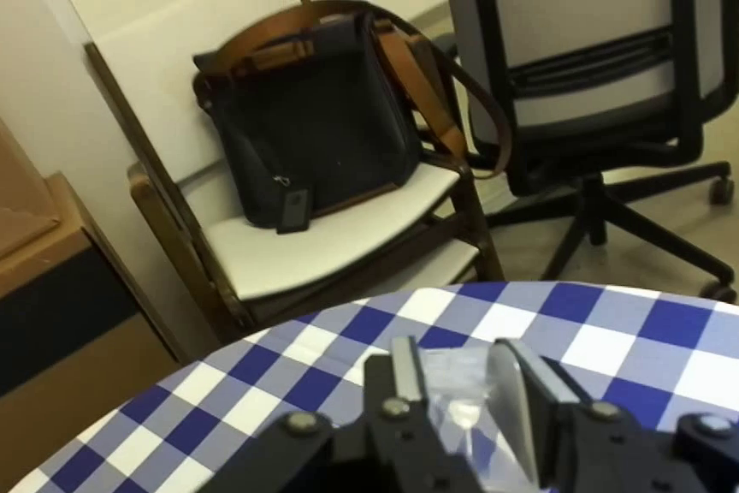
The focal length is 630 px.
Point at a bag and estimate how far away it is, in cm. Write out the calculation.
Pixel: (308, 84)
Opposite edges: (221, 140), (461, 70)
Span in pixels = √((461 - 221)² + (140 - 70)²) = 250 px
Physical span ≈ 50.2 cm
Depth = focal length × physical span / span in pixels = 630 × 50.2 / 250 = 126.5 cm
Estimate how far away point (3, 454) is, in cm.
116.0
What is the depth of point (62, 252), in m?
1.062
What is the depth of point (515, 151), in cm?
129.4
